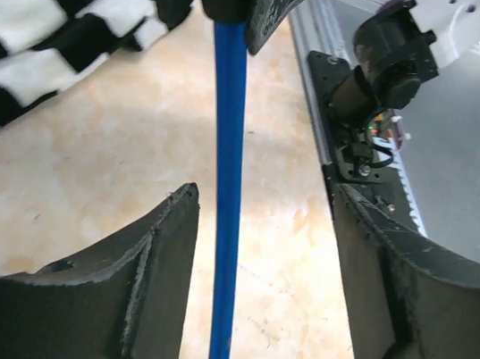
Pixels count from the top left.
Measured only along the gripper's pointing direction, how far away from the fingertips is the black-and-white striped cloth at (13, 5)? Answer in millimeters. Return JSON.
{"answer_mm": 216}

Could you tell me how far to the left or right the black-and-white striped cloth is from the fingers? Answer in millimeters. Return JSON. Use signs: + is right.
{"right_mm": -214}

